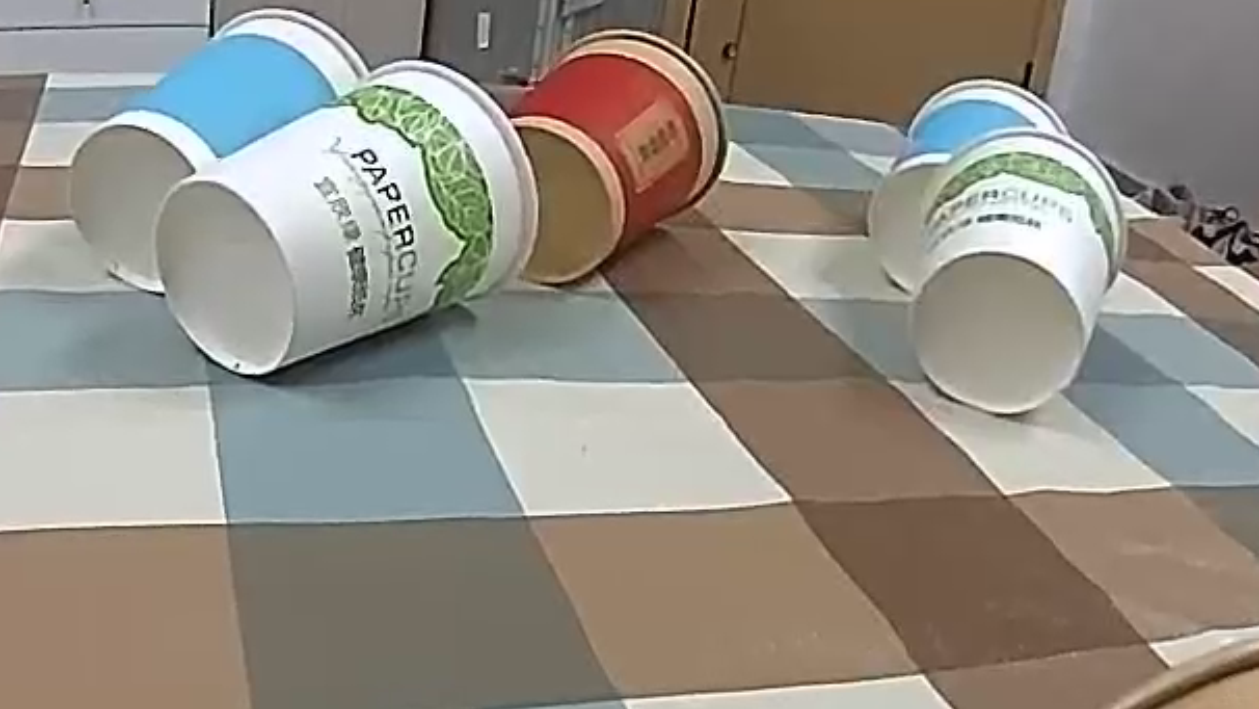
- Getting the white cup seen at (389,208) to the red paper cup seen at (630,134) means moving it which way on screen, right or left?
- Right
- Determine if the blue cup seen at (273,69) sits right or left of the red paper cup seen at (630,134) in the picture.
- Left
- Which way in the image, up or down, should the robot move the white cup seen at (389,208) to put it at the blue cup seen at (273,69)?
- Up
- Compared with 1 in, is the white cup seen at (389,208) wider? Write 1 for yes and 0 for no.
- 1
